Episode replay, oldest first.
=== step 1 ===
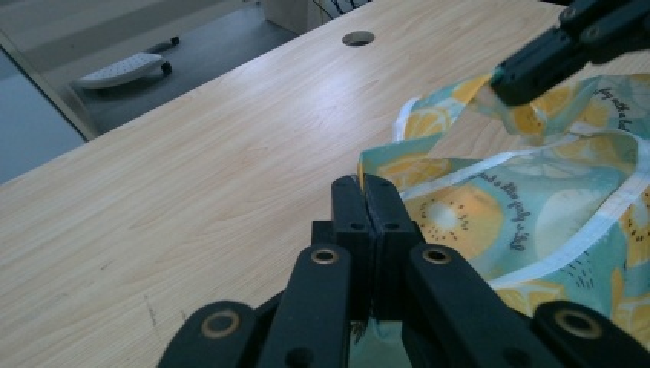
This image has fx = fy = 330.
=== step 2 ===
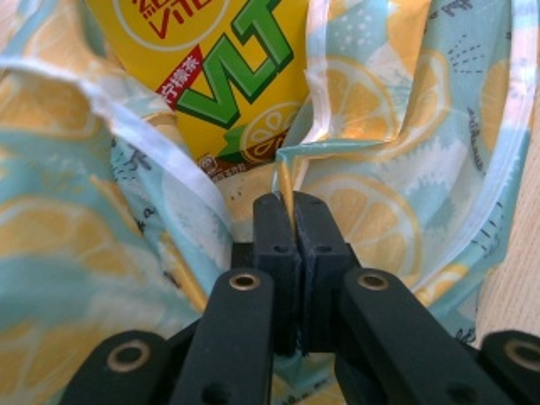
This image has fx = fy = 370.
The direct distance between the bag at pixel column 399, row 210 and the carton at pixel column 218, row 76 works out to 8.0 centimeters.
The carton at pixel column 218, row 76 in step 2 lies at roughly 13.7 centimeters from the camera.
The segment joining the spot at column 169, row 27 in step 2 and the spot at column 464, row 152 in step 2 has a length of 10.4 centimeters.
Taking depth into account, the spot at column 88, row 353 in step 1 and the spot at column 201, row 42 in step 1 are 196.9 centimeters apart.
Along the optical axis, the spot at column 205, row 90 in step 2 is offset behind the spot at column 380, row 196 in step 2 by 2.5 centimeters.
